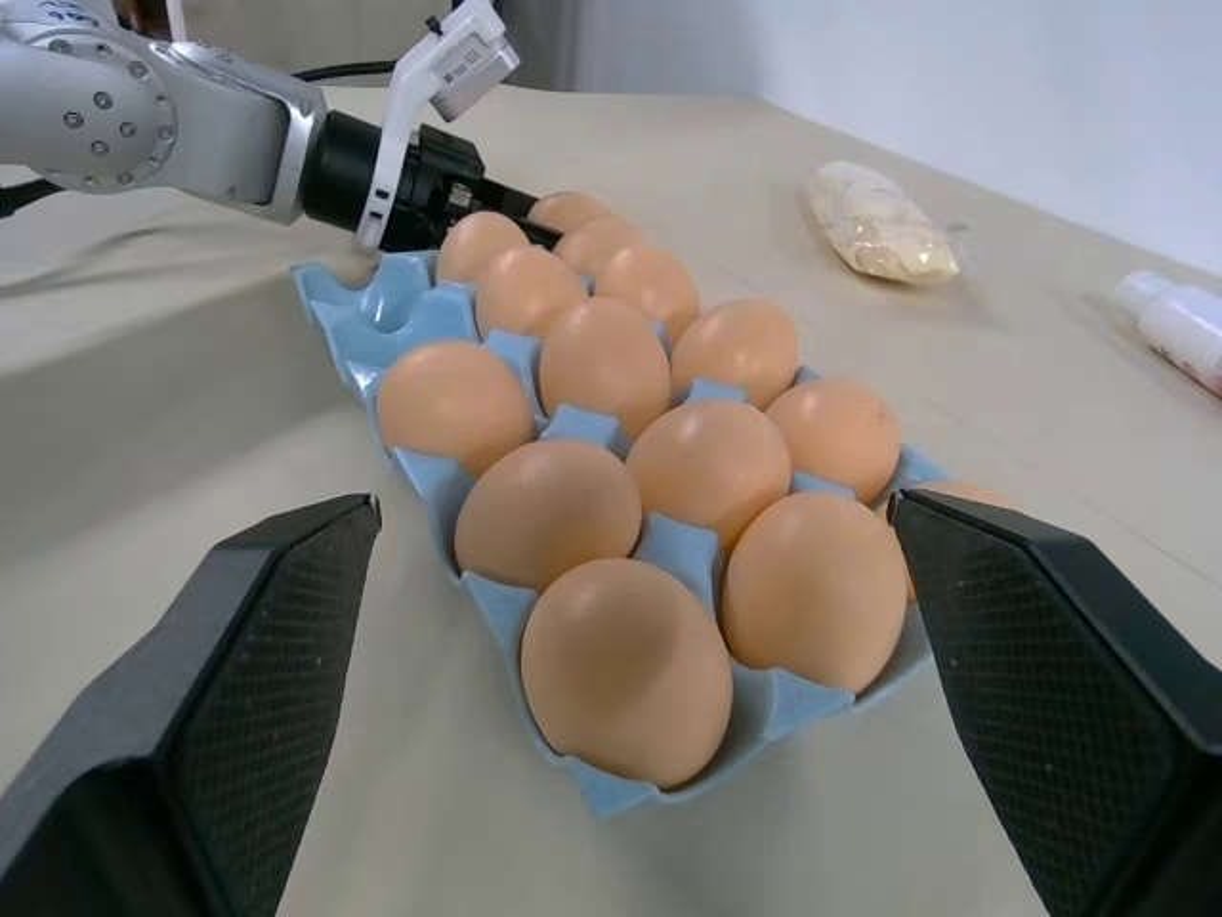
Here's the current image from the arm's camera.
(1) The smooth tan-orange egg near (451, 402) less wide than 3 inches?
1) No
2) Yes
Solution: 2
